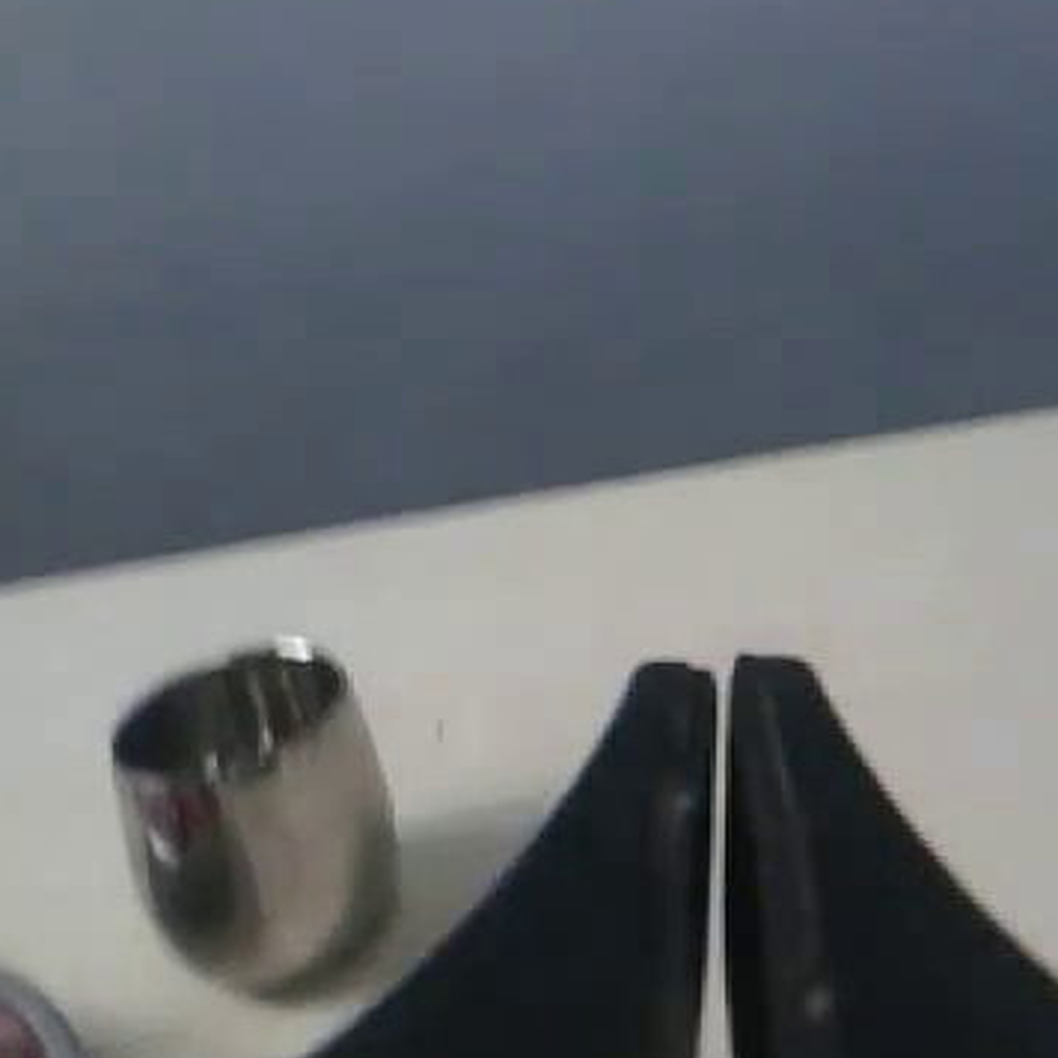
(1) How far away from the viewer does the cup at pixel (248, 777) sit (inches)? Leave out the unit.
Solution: 15.7
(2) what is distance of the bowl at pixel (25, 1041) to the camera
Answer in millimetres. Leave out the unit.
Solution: 380
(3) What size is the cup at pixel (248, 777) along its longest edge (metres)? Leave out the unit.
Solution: 0.097
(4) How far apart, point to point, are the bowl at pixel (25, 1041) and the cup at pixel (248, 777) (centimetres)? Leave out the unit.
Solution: 8.3
